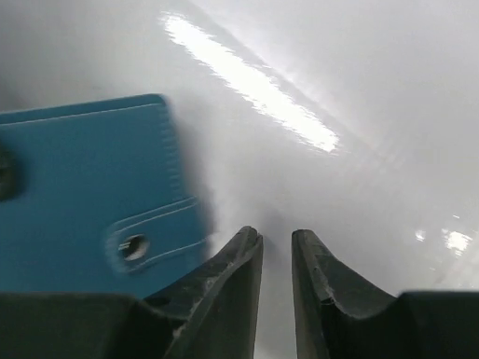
### For the blue wallet, what's the left/right correction for the gripper in centimetres?
6.0 to the left

